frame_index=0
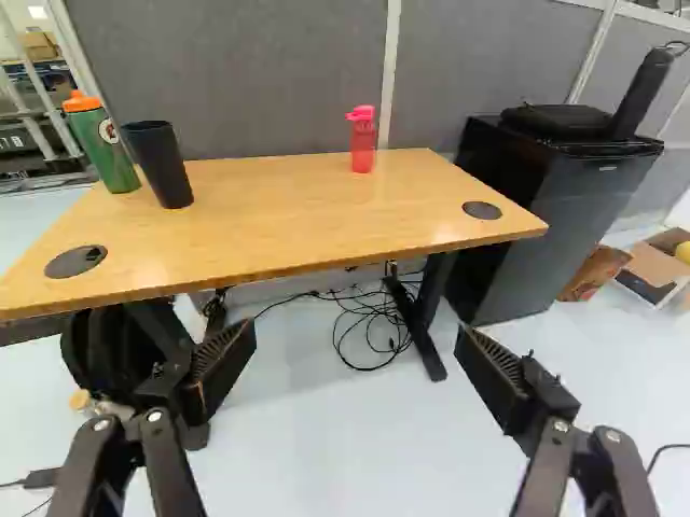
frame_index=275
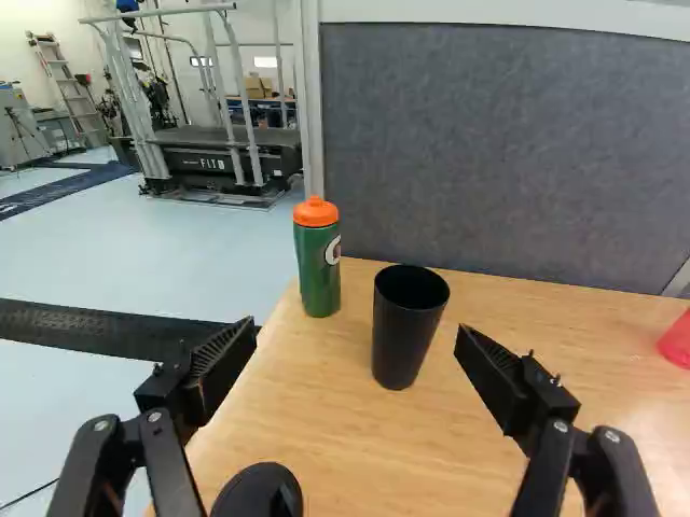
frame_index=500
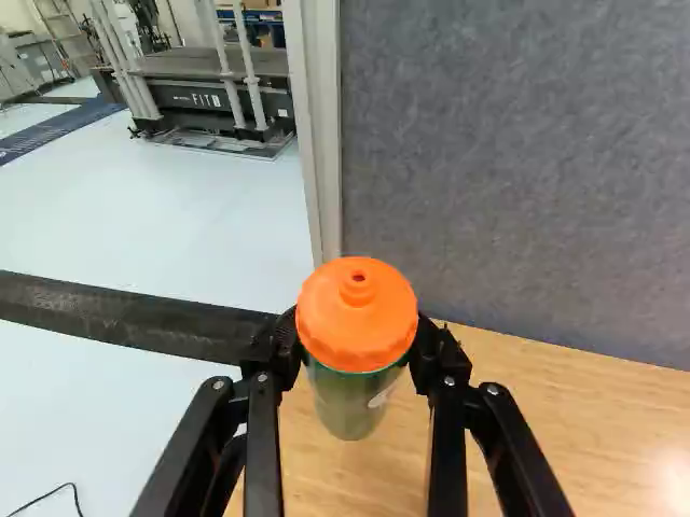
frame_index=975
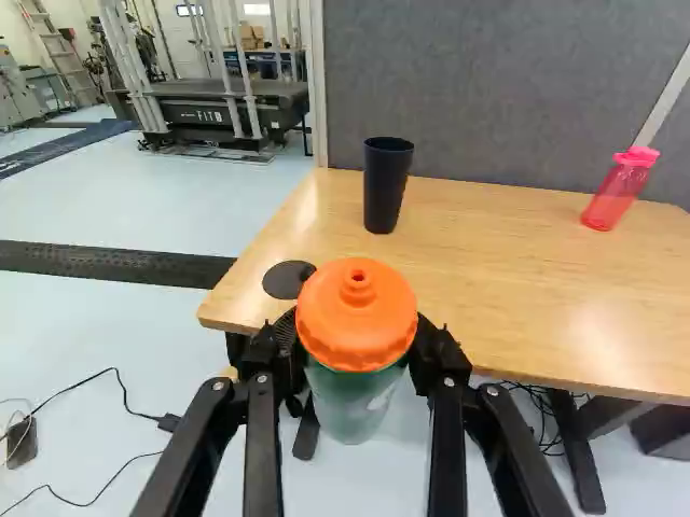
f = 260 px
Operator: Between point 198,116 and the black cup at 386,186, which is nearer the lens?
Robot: The nearer one is the black cup at 386,186.
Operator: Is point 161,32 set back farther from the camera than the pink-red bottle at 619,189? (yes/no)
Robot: yes
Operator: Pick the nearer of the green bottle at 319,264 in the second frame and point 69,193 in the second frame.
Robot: Should be the green bottle at 319,264 in the second frame.
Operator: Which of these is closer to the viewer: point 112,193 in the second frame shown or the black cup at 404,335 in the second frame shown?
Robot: The black cup at 404,335 in the second frame shown is in front.
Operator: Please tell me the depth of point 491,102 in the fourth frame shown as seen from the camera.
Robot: Looks like 650 mm.
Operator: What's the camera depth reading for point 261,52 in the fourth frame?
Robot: Point 261,52 in the fourth frame sits about 4326 mm away.
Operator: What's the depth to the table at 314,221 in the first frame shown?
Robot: 593 mm.
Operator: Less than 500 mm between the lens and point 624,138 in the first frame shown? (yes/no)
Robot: no
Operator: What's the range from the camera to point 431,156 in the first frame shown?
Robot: Depth: 980 mm.
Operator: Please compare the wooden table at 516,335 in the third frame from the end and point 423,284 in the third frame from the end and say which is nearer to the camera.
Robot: point 423,284 in the third frame from the end
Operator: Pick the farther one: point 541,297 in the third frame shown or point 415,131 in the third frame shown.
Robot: Point 541,297 in the third frame shown is the farther one.
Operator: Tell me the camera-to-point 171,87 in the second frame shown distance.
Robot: That's 5612 mm.
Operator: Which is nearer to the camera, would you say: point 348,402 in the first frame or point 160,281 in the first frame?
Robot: Point 160,281 in the first frame is closest.
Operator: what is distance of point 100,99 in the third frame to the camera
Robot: Close to 3525 mm.
